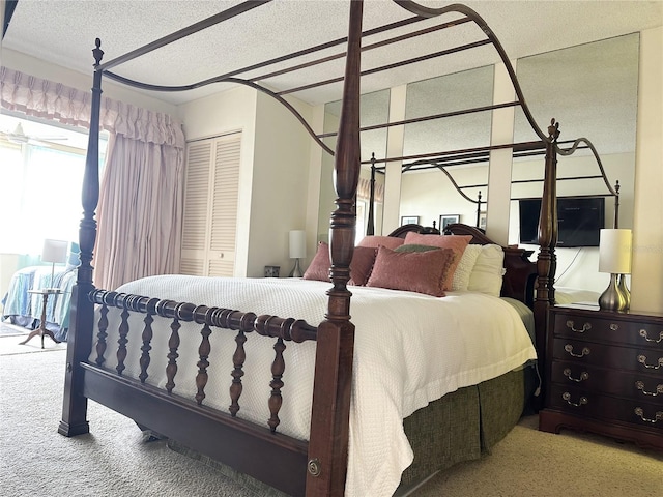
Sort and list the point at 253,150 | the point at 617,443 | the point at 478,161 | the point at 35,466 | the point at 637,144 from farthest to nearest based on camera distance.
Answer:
1. the point at 253,150
2. the point at 478,161
3. the point at 637,144
4. the point at 617,443
5. the point at 35,466

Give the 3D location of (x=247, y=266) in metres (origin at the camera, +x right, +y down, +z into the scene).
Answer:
(-0.78, 0.17, 4.48)

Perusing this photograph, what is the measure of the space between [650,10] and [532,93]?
0.82 m

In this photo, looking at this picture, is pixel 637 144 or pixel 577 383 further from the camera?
pixel 637 144

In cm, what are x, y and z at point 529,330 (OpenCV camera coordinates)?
(120, 50, 295)

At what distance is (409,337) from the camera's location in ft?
5.60

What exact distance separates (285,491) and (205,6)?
2.99 m

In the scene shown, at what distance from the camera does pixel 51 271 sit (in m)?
4.85

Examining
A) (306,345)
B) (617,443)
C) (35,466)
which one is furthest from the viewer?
(617,443)

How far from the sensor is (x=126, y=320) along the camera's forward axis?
2.13 m

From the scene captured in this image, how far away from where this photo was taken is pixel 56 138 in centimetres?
576

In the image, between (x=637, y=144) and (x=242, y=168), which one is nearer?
(x=637, y=144)

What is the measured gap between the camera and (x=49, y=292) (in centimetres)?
425

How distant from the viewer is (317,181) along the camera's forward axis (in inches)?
193

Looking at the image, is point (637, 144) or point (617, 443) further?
point (637, 144)

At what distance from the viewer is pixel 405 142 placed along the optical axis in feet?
13.6

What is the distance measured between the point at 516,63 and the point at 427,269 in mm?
1932

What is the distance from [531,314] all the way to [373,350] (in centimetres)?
195

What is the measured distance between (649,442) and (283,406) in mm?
1945

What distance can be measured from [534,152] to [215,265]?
3.07m

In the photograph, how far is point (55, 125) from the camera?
4.36 meters

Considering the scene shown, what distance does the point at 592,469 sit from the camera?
2.19 metres

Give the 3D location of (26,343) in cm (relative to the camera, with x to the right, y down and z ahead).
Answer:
(-262, 81, 417)
